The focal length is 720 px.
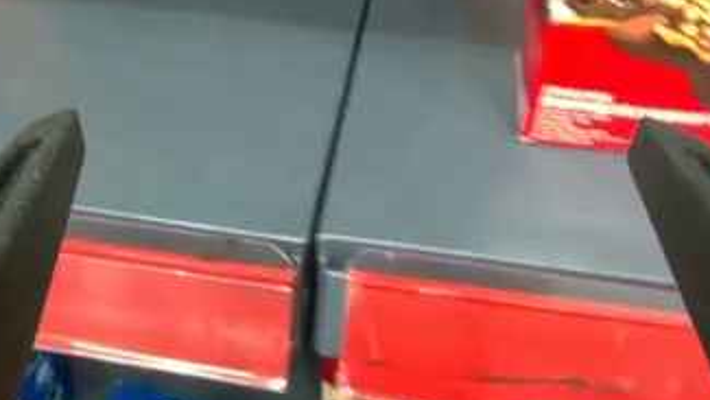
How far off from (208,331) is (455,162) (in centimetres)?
10.0

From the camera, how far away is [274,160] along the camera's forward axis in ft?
0.807

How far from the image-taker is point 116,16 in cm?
30.3

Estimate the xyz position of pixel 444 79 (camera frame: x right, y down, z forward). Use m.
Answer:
(0.035, -0.048, 0.283)

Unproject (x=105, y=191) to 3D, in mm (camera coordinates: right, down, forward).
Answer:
(-82, -3, 231)

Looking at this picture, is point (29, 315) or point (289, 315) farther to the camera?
point (289, 315)

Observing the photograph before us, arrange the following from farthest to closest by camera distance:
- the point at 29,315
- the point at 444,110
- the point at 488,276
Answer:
1. the point at 444,110
2. the point at 488,276
3. the point at 29,315

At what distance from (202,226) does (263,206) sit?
0.021 meters

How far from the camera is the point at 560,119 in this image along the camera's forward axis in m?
0.247

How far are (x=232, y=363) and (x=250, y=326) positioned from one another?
16mm

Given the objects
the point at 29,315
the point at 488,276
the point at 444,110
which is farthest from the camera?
the point at 444,110

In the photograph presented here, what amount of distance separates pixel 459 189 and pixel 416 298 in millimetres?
43

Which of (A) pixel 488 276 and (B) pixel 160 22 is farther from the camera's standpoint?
(B) pixel 160 22

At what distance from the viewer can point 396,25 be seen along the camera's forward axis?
0.307 metres

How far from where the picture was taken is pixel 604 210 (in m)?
0.235

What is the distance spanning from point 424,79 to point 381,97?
0.070 ft

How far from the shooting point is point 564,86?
237 mm

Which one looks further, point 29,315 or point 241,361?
point 241,361

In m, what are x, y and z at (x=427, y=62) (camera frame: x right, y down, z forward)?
(0.029, -0.056, 0.290)

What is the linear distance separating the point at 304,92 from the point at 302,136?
0.082 feet

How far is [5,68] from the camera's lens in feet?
0.894

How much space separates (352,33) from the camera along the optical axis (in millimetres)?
302

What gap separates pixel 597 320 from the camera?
0.214 metres
